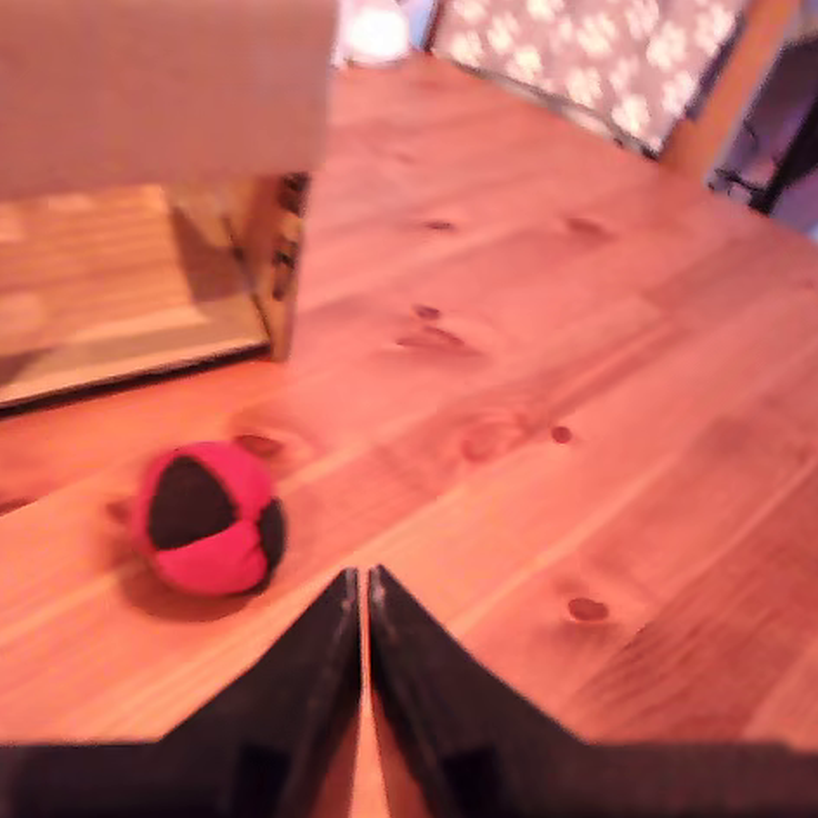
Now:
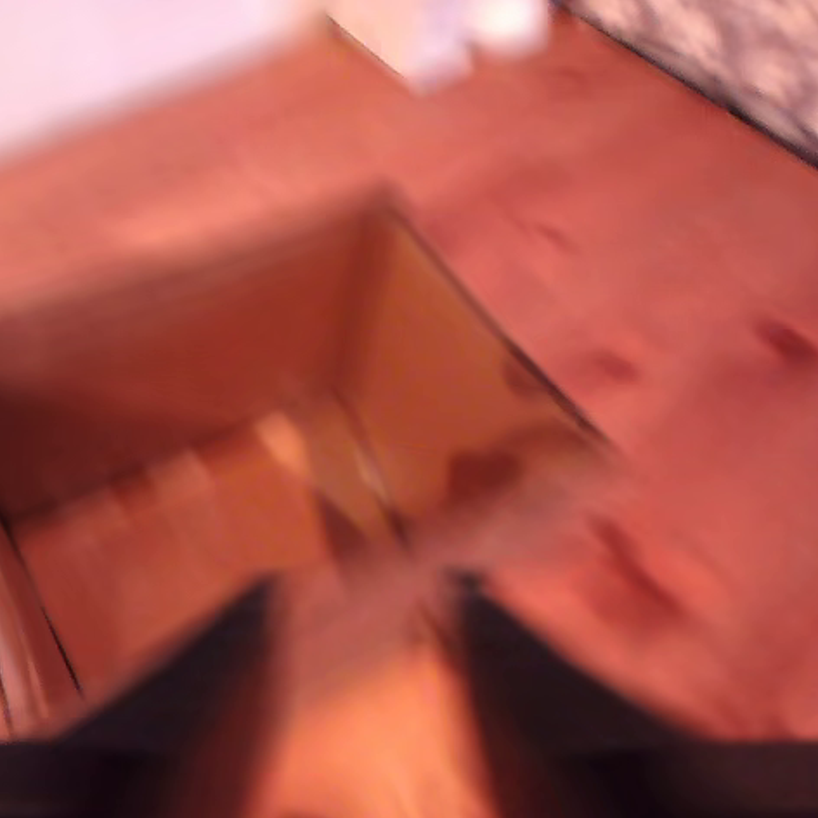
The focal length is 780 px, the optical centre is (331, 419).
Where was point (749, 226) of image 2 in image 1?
[563, 171]
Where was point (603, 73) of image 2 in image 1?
[453, 86]
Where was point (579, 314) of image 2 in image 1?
[414, 197]
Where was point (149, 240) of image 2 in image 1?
hidden
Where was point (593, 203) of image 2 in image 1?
[435, 146]
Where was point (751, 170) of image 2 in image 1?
[567, 145]
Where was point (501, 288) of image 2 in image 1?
[350, 177]
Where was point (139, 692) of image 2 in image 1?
on the gripper
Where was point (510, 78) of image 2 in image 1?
[375, 79]
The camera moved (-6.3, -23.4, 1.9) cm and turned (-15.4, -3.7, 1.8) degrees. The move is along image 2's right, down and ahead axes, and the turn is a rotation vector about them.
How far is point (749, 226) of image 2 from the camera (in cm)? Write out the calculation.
Same point in image 1: (563, 171)
Lens distortion: small
Corrected for the turn = (563, 171) rotated by (15.4, 3.7, -1.8) degrees = (643, -108)
Shift in y = -108 - 226 = -334 px
Pixels from centre = -108 - 419 = -527 px
Depth = (focal length · move down - pixels from centre · move ahead) / shift = (780 · (-23.4) - (-527) · 1.9) / (-334) = (-18252 - (-1001.3)) / (-334) = -17250.7 / (-334) = 51.6 cm
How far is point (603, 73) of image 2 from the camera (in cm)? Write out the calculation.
Same point in image 1: (453, 86)
Lens distortion: small
Corrected for the turn = (453, 86) rotated by (15.4, 3.7, -1.8) degrees = (516, -215)
Shift in y = -215 - 73 = -288 px
Pixels from centre = -215 - 419 = -634 px
Depth = (focal length · move down - pixels from centre · move ahead) / shift = (780 · (-23.4) - (-634) · 1.9) / (-288) = (-18252 - (-1204.6)) / (-288) = -17047.4 / (-288) = 59.2 cm
